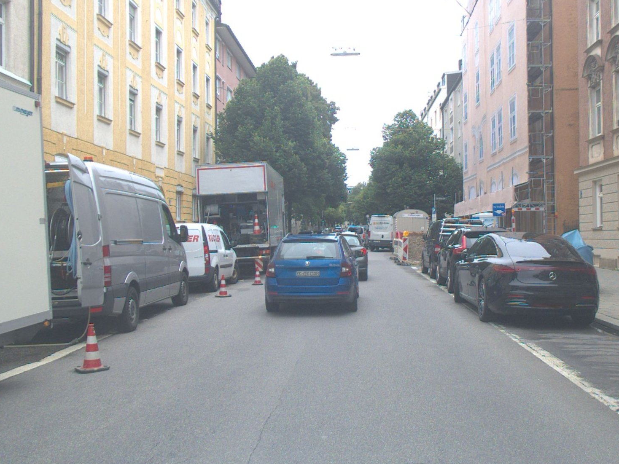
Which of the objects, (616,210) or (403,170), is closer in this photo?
(616,210)

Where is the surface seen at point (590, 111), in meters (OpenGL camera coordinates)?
(11.13, 4.58, -26.43)

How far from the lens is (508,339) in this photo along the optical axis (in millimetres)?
9680

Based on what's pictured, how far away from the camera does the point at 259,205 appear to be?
26781 mm

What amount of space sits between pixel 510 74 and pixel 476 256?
2335 cm

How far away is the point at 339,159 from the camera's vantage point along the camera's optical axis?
54171 mm

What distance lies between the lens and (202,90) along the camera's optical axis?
4398 centimetres

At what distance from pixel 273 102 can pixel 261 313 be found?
3127cm

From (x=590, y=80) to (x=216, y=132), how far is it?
2386cm

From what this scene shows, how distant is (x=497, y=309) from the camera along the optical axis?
444 inches

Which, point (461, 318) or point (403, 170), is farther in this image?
point (403, 170)

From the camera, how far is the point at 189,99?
40.7 metres

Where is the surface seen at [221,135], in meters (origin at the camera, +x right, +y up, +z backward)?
(-5.51, 5.81, -43.05)

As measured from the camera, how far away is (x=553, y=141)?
103ft

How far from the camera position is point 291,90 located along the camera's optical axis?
4303 cm

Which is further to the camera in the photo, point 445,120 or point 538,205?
point 445,120

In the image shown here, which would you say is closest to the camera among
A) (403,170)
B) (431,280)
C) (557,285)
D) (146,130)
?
(557,285)

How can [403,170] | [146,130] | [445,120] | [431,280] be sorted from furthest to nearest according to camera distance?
[445,120], [403,170], [146,130], [431,280]

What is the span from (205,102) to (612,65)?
27668 millimetres

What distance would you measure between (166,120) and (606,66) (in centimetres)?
2184

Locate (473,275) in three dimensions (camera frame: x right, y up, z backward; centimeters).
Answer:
(316, -81, -1303)

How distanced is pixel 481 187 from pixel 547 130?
23.0ft

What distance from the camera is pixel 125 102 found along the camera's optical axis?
29894mm
